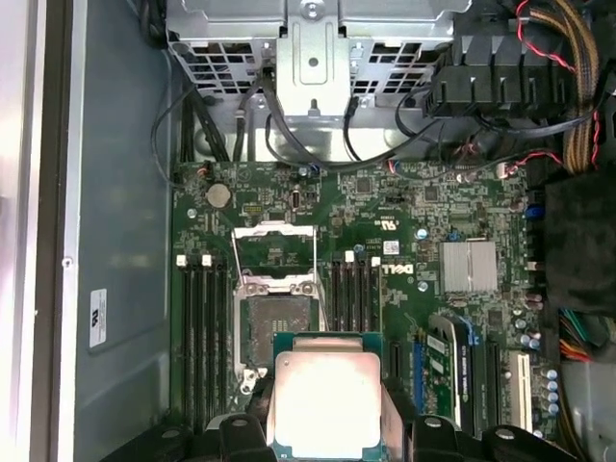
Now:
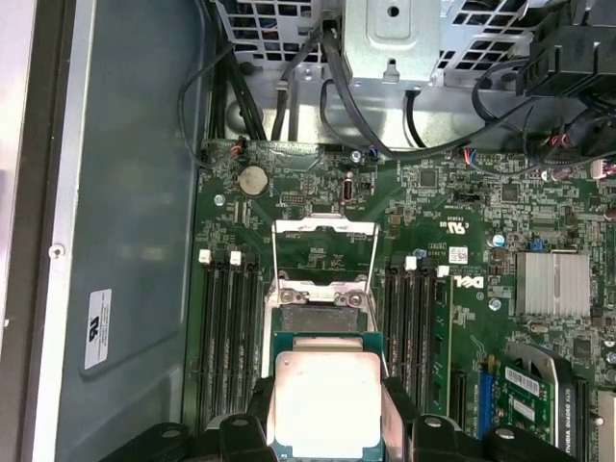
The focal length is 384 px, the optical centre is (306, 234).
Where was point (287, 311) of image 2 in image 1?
[252, 301]
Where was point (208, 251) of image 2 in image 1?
[184, 256]
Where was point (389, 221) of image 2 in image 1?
[332, 223]
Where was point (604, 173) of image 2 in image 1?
[506, 173]
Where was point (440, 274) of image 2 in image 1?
[373, 264]
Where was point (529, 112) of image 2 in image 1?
[442, 127]
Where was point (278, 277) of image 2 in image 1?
[242, 274]
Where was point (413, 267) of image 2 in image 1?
[351, 259]
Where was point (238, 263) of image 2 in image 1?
[209, 264]
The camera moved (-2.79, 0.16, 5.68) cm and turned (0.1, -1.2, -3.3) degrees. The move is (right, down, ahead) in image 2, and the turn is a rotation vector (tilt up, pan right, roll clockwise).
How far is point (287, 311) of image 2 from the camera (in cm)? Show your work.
Same point in image 1: (252, 301)
Lens distortion: small
Corrected for the turn = (252, 301) rotated by (-0.1, 1.2, 3.3) degrees = (256, 299)
Parallax in x = 256 - 287 = -31 px
Pixels from centre = 256 - 306 = -50 px
Depth = (focal length * move right - pixels from centre * move ahead) / parallax = (384 * (-2.79) - (-50) * 5.68) / (-31) = (-1071.36 - (-284)) / (-31) = -787.36 / (-31) = 25.4 cm
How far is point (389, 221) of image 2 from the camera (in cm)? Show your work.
Same point in image 1: (332, 223)
Lens distortion: small
Corrected for the turn = (332, 223) rotated by (-0.1, 1.2, 3.3) degrees = (341, 225)
Parallax in x = 341 - 389 = -48 px
Pixels from centre = 341 - 306 = 35 px
Depth = (focal length * move right - pixels from centre * move ahead) / parallax = (384 * (-2.79) - 35 * 5.68) / (-48) = (-1071.36 - 198.8) / (-48) = -1270.16 / (-48) = 26.5 cm
